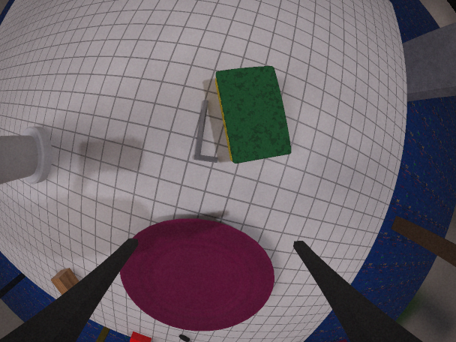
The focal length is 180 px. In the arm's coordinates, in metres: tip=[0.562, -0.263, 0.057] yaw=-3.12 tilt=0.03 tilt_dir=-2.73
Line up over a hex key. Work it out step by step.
Hex key: at (201, 136)
Spot straight below the gripper: (214, 203)
Error right in the picture ≈ -0.014 m
Error up in the picture ≈ 0.073 m
Picture right, in the arm's axes = (cos(yaw), sin(yaw)) = (cos(-3.12), sin(-3.12)) = (-1.000, -0.022)
Picture up, in the arm's axes = (-sin(yaw), cos(yaw)) = (0.022, -1.000)
Move = error right * picture right + error up * picture up = -0.014 * (-1.000, -0.022) + 0.073 * (0.022, -1.000) = (0.016, -0.073) m
Target = tip + move = (0.562, -0.263) + (0.016, -0.073) = (0.578, -0.336) m
Distance to move = sqrt(0.016^2 + (-0.073)^2) = 0.075 m
Lined up before moving (within 0.02 m)? 0.075 >= 0.02, so no
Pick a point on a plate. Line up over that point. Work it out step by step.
Plate: at (198, 274)
Spot straight below the gripper: (214, 203)
Error right in the picture ≈ -0.020 m
Error up in the picture ≈ -0.102 m
Picture right, in the arm's axes = (cos(yaw), sin(yaw)) = (cos(-3.12), sin(-3.12)) = (-1.000, -0.022)
Picture up, in the arm's axes = (-sin(yaw), cos(yaw)) = (0.022, -1.000)
Move = error right * picture right + error up * picture up = -0.020 * (-1.000, -0.022) + (-0.102) * (0.022, -1.000) = (0.018, 0.102) m
Target = tip + move = (0.562, -0.263) + (0.018, 0.102) = (0.580, -0.161) m
Distance to move = sqrt(0.018^2 + 0.102^2) = 0.104 m
Lined up before moving (within 0.02 m)? 0.104 >= 0.02, so no
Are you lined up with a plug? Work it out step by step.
Plug: at (185, 338)
Spot straight below the gripper: (214, 203)
Error right in the picture ≈ -0.051 m
Error up in the picture ≈ -0.272 m
Picture right, in the arm's axes = (cos(yaw), sin(yaw)) = (cos(-3.12), sin(-3.12)) = (-1.000, -0.022)
Picture up, in the arm's axes = (-sin(yaw), cos(yaw)) = (0.022, -1.000)
Move = error right * picture right + error up * picture up = -0.051 * (-1.000, -0.022) + (-0.272) * (0.022, -1.000) = (0.045, 0.273) m
Target = tip + move = (0.562, -0.263) + (0.045, 0.273) = (0.607, 0.010) m
Distance to move = sqrt(0.045^2 + 0.273^2) = 0.277 m
Lined up (within 0.02 m)? 0.277 >= 0.02, so no
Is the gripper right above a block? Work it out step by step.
Block: at (64, 280)
Spot straight below the gripper: (214, 203)
Error right in the picture ≈ -0.254 m
Error up in the picture ≈ -0.146 m
Picture right, in the arm's axes = (cos(yaw), sin(yaw)) = (cos(-3.12), sin(-3.12)) = (-1.000, -0.022)
Picture up, in the arm's axes = (-sin(yaw), cos(yaw)) = (0.022, -1.000)
Move = error right * picture right + error up * picture up = -0.254 * (-1.000, -0.022) + (-0.146) * (0.022, -1.000) = (0.251, 0.152) m
Target = tip + move = (0.562, -0.263) + (0.251, 0.152) = (0.813, -0.111) m
Distance to move = sqrt(0.251^2 + 0.152^2) = 0.293 m
Lined up (within 0.02 m)? 0.293 >= 0.02, so no
